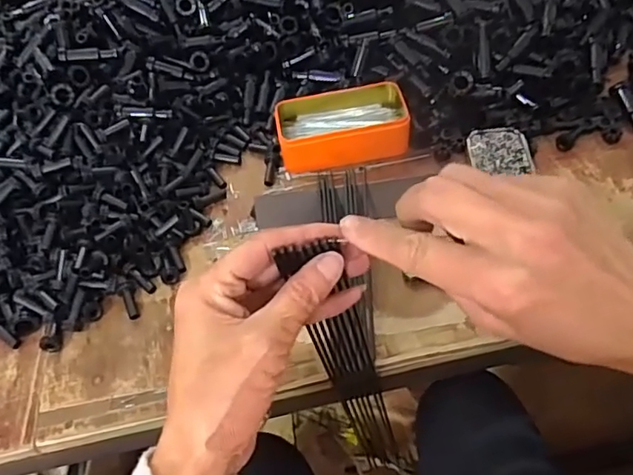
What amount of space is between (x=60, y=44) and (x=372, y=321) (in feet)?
1.591

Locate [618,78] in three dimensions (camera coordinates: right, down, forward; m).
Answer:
(0.353, -0.186, 0.649)

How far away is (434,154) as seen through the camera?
23.94 inches

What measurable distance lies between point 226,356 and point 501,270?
13.1 centimetres

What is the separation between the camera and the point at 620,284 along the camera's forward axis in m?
0.242

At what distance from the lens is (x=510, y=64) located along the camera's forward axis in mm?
636

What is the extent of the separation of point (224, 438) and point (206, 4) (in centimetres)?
60.7

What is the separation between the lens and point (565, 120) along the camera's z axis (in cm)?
61.1

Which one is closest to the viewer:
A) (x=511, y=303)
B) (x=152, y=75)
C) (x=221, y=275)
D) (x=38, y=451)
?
(x=511, y=303)

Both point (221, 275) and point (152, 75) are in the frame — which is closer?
point (221, 275)

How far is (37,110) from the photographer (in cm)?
58.7

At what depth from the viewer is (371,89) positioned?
2.088 ft

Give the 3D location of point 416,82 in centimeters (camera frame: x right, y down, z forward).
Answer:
(11.4, -17.7, 63.2)

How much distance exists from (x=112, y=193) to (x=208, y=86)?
0.634 feet

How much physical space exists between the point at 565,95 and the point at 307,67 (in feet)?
0.982

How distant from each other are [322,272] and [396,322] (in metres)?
0.227

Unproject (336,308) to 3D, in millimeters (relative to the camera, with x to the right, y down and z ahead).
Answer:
(11, 41, 324)

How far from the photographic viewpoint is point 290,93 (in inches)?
26.27

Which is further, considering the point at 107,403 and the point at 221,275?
the point at 107,403

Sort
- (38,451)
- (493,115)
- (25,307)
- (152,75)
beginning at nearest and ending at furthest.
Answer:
(38,451) → (25,307) → (493,115) → (152,75)

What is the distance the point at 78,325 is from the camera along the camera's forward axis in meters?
0.515

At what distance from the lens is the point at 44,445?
0.457 meters

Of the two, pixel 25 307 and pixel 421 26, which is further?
pixel 421 26
